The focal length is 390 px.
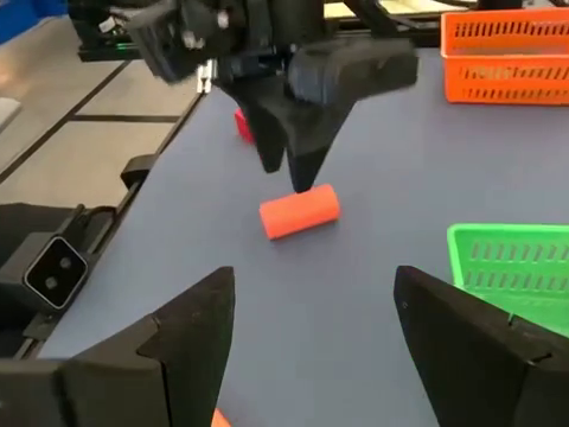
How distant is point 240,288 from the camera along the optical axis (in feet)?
0.93

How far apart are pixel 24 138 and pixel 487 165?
2.45 m

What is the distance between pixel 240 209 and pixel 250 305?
3.95 inches

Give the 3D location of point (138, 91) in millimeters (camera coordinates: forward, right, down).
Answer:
(2316, -895, -741)

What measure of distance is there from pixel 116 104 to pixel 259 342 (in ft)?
7.60

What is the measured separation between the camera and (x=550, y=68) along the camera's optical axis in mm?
352

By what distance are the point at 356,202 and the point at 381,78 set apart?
0.17 m

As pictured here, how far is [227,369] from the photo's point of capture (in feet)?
0.80

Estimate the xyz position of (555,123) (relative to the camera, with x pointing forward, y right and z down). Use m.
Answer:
(0.362, 0.255, -0.084)

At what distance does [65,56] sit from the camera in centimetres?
293.0

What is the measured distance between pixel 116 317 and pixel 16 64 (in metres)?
3.51

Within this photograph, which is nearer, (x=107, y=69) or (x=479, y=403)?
(x=479, y=403)

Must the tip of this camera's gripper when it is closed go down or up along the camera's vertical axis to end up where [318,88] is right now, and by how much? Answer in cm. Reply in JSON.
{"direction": "up", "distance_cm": 7.2}

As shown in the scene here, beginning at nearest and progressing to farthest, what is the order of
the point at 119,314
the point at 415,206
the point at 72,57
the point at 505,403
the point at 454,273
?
the point at 505,403 < the point at 454,273 < the point at 119,314 < the point at 415,206 < the point at 72,57

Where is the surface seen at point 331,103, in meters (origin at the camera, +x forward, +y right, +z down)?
(0.162, 0.020, -0.046)

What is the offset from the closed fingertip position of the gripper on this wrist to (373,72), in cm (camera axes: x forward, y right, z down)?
(5.4, 2.9, -7.9)

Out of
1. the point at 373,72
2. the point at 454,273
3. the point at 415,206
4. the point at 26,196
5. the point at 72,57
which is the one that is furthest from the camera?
the point at 72,57

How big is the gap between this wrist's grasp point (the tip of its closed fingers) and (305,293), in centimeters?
17.0

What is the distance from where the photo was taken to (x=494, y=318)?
0.237ft

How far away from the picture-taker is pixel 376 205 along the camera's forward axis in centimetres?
32.3

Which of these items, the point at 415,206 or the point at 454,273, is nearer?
the point at 454,273

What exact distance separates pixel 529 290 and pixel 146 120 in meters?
2.10

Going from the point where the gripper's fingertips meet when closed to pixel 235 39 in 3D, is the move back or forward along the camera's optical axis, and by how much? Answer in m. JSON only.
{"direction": "forward", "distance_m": 0.089}

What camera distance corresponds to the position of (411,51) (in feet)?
0.56

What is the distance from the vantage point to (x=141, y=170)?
1.332 feet

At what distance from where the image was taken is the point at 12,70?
2.86 m

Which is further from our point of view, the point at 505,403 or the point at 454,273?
the point at 454,273
